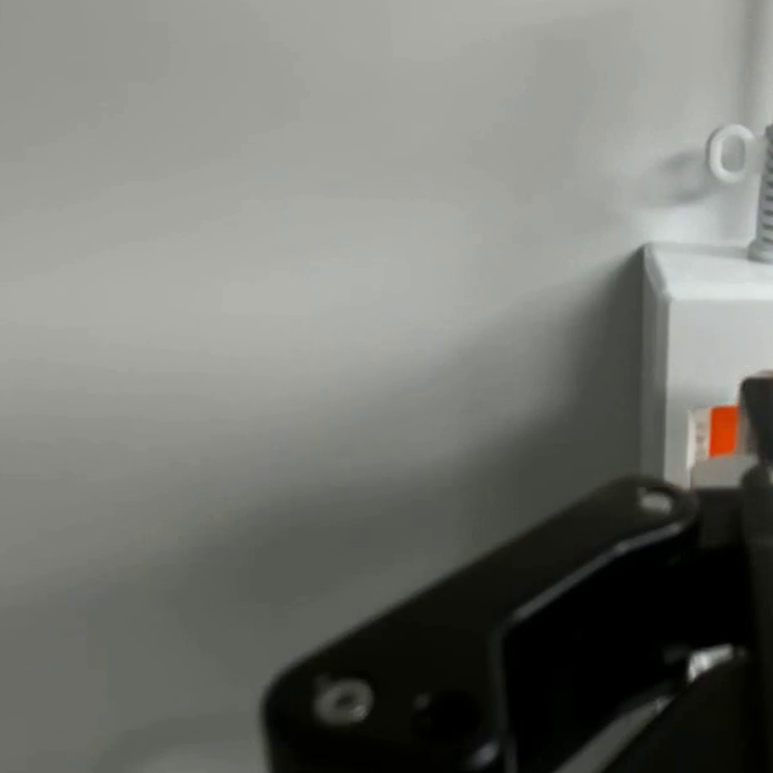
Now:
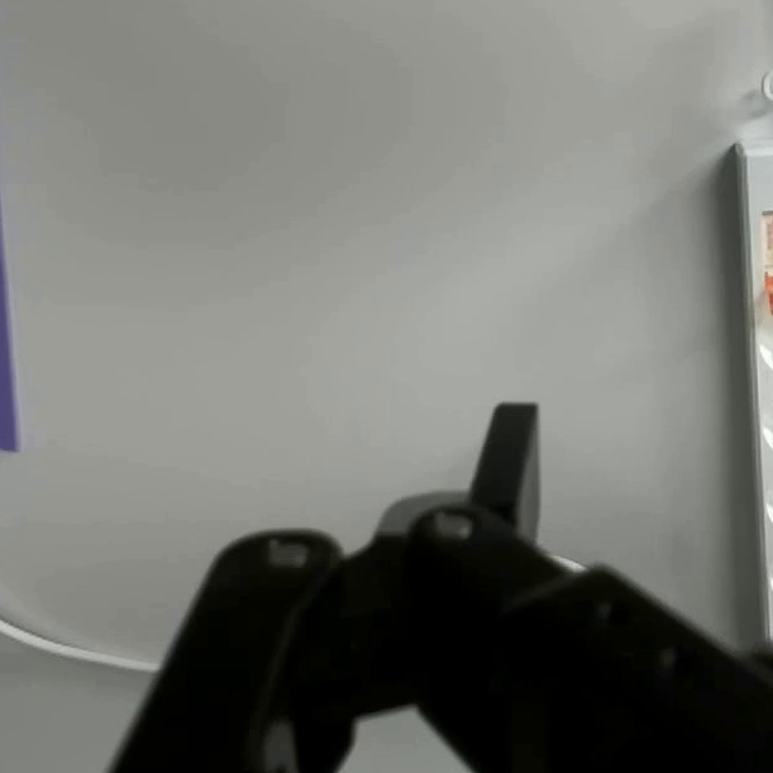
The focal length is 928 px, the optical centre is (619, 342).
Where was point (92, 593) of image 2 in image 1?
out of view
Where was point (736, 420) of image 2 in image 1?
hidden
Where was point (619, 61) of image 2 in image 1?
[435, 64]
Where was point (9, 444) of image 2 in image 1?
out of view
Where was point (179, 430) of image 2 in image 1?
out of view
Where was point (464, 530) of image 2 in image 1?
on the gripper
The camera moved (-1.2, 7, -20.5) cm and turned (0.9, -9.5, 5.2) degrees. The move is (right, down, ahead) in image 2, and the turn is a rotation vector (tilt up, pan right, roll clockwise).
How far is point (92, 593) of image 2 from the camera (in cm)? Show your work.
Match in image 1: out of view, so can't triangulate
Estimated depth ≈ 55.4 cm
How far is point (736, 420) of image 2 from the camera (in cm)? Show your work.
Match in image 1: hidden, so can't triangulate
Estimated depth ≈ 47.8 cm
